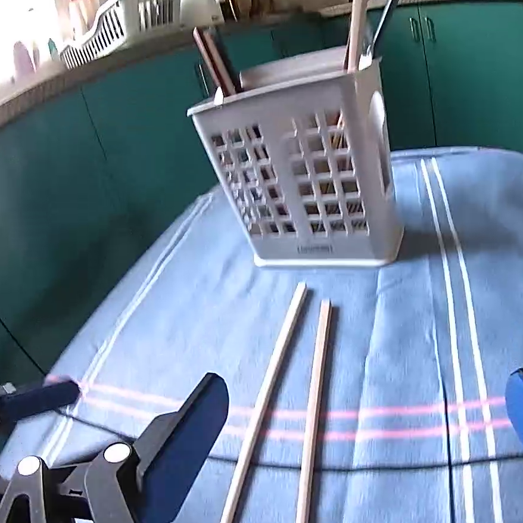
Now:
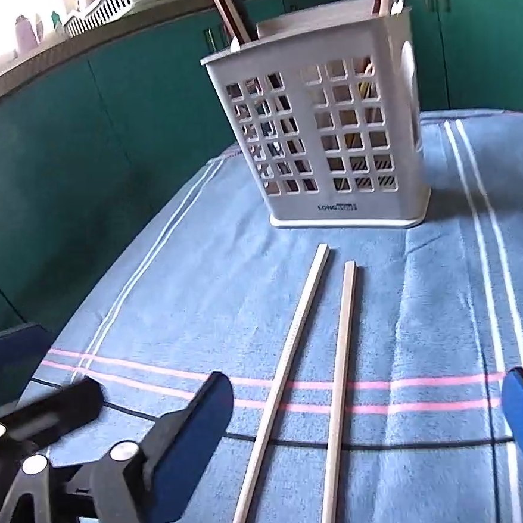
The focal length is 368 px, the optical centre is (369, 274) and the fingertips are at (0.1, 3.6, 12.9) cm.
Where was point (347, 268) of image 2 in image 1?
[322, 307]
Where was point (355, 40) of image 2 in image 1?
[326, 95]
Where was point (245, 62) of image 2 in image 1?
[227, 114]
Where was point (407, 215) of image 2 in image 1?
[379, 256]
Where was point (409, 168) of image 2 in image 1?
[379, 213]
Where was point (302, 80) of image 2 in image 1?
[279, 132]
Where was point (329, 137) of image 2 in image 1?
[305, 185]
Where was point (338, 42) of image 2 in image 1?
[310, 97]
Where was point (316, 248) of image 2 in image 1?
[295, 287]
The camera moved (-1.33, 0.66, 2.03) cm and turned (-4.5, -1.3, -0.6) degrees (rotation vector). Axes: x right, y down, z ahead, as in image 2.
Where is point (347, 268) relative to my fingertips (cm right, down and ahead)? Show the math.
Same point in image 1: (322, 307)
Lens distortion: small
With the camera's turn undone = (322, 307) rotated by (4.5, 1.3, 0.6) degrees = (330, 278)
Parallax in x = 330 - 347 = -17 px
Pixels from centre = 330 - 369 = -39 px
Depth = (focal length · move right - pixels from centre · move ahead) / parallax = (368 · (-1.33) - (-39) · 2.03) / (-17) = (-489.44 - (-79.17)) / (-17) = -410.27 / (-17) = 24.1 cm
Right of the camera = (x - centre x) · depth / focal length = (347 - 369) · 24.1 / 368 = -1.4 cm
Down from the camera = (y - centre y) · depth / focal length = (268 - 274) · 24.1 / 368 = -0.4 cm
Offset = (right, down, depth) - fingertips = (-1.4, -0.4, 24.1) - (0.1, 3.6, 12.9) = (-1.5, -4.0, 11.2) cm
Is that point where the fingertips would close? no
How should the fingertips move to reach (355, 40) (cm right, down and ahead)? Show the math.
Same point in image 1: (326, 95)
Lens distortion: too large to triangulate
Depth by eye ≈ 18.1 cm
Right of the camera ≈ -0.8 cm
Down from the camera ≈ -13.6 cm
Offset = (right, down, depth) - fingertips = (-0.8, -13.6, 18.1) - (0.1, 3.6, 12.9) = (-0.9, -17.2, 5.2) cm
Is that point where the fingertips would close? no
